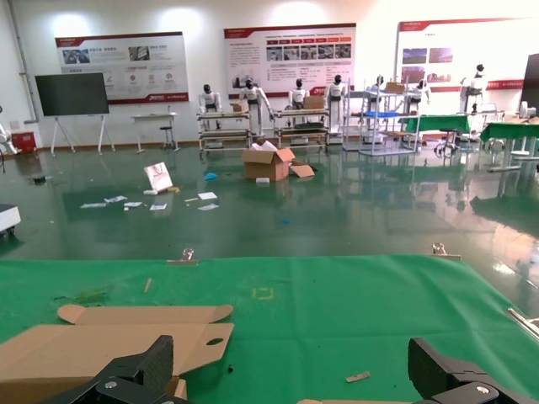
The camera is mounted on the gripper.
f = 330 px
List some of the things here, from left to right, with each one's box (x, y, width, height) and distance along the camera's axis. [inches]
1. open brown cardboard box: [0, 305, 233, 99], 16.6 in
2. green covered table: [0, 256, 539, 148], 21.0 in
3. red box: [12, 132, 24, 22], 252.9 in
4. red and white poster: [56, 32, 133, 72], 256.9 in
5. black stool: [160, 126, 16, 24], 282.4 in
6. white humanoid robot: [199, 84, 23, 46], 272.1 in
7. red and white poster: [224, 24, 132, 74], 263.1 in
8. open brown cardboard box: [230, 102, 17, 11], 265.6 in
9. white humanoid robot: [239, 79, 35, 57], 272.2 in
10. open brown cardboard box: [242, 148, 53, 33], 172.8 in
11. white humanoid robot: [287, 78, 23, 47], 270.3 in
12. open brown cardboard box: [304, 96, 20, 13], 270.3 in
13. white humanoid robot: [324, 74, 24, 63], 267.9 in
14. red and white poster: [396, 19, 143, 73], 250.8 in
15. green covered table: [401, 114, 69, 19], 233.9 in
16. white humanoid robot: [460, 64, 28, 50], 245.0 in
17. green covered table: [480, 122, 59, 51], 142.2 in

